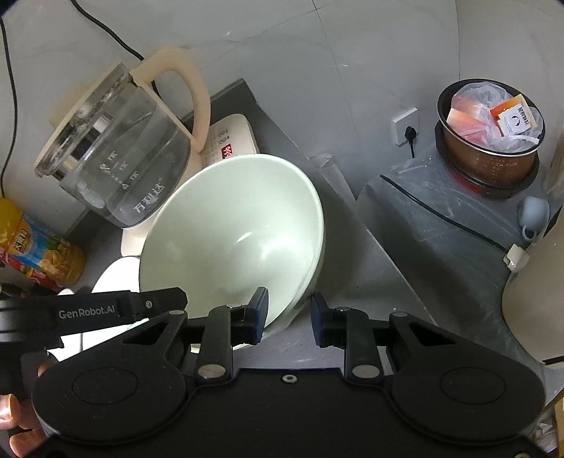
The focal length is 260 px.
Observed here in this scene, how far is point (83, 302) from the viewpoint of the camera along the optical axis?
94 millimetres

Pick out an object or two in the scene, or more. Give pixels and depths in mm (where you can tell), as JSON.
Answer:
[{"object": "large pale green bowl", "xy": [233, 229], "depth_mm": 221}, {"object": "glass kettle", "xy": [116, 151]}, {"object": "brown pot", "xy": [490, 141], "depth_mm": 342}, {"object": "juice bottle", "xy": [39, 246]}, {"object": "white plate", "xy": [116, 271], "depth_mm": 295}]

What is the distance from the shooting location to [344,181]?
63.5 centimetres

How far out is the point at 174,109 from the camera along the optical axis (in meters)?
0.355

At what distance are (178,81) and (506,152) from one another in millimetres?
546

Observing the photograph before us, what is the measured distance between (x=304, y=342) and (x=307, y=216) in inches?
4.12

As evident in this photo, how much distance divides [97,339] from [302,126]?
1.712ft

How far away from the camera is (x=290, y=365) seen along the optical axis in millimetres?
193

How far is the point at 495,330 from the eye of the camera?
32.6 centimetres

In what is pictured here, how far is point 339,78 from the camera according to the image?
446 mm

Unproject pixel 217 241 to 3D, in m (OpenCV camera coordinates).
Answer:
(-0.062, 0.010, 0.220)

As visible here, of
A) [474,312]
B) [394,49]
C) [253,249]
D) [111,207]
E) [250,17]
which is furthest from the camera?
[394,49]

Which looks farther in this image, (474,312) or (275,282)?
(474,312)

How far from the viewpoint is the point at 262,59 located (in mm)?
364

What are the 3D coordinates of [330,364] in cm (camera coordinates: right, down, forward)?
(3.3, 10.4, 18.3)

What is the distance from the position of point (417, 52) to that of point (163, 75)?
0.540 meters

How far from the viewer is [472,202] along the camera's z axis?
17.02 inches

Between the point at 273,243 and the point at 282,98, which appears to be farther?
the point at 282,98
